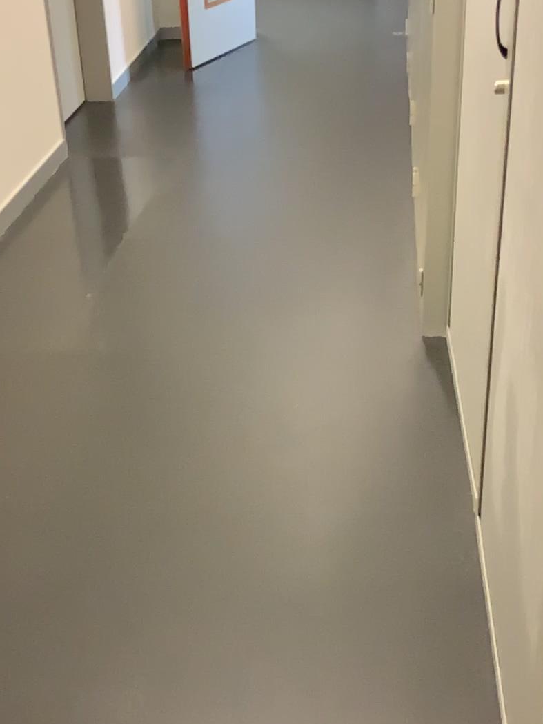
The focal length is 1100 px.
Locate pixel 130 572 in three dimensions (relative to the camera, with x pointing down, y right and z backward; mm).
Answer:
(459, -309, -2365)

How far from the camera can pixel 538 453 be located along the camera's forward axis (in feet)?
5.03

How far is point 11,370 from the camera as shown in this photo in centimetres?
328

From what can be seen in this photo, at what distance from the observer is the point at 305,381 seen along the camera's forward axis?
124 inches

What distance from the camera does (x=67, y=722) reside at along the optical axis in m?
1.97

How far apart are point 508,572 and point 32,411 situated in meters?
1.56

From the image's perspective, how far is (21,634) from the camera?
2.19 metres

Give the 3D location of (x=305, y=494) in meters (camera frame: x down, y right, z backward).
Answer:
(0.32, 0.08, -2.61)

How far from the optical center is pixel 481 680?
2.02 metres

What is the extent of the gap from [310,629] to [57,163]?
3362mm

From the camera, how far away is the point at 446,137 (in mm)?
3013

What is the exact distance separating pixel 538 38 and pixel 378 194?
2949 millimetres

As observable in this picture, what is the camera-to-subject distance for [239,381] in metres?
3.16

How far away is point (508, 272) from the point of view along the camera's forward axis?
6.56 ft

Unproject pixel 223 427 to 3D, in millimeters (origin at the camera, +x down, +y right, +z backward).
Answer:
(175, -129, -2919)
